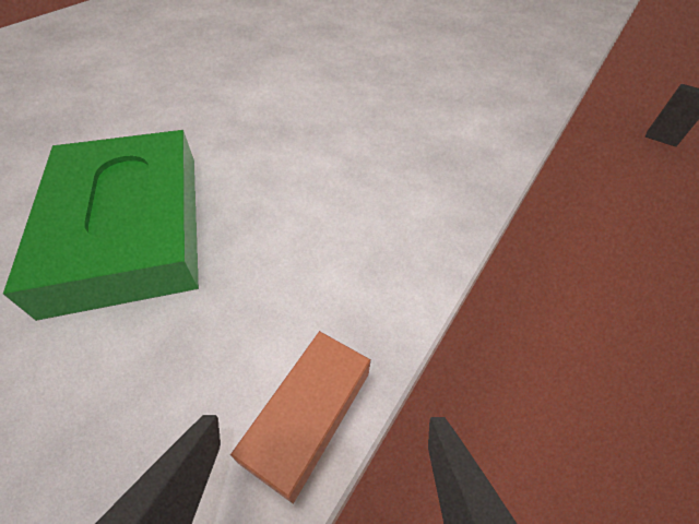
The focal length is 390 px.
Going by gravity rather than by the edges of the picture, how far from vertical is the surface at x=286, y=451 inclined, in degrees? 90
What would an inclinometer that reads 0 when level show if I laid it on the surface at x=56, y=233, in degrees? 0
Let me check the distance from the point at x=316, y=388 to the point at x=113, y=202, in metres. 0.17
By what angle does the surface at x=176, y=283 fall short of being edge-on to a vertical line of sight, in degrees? 0
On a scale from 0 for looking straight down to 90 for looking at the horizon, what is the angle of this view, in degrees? 38
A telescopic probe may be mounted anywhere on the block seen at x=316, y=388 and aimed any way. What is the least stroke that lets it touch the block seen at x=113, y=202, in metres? 0.08
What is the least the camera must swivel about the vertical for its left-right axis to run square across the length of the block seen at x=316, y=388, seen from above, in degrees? 29
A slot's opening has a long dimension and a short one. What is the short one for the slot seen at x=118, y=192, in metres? 0.03
